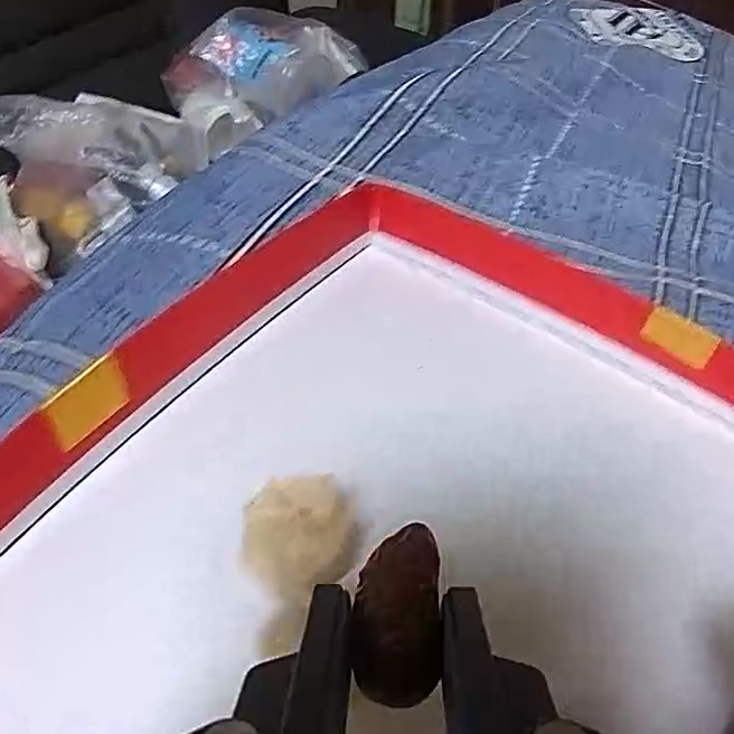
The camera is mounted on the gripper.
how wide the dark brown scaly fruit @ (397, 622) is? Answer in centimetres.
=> approx. 1.5 centimeters
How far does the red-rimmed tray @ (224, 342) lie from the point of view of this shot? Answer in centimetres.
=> approx. 20.9 centimeters
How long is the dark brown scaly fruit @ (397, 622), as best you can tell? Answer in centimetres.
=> approx. 3.2 centimeters
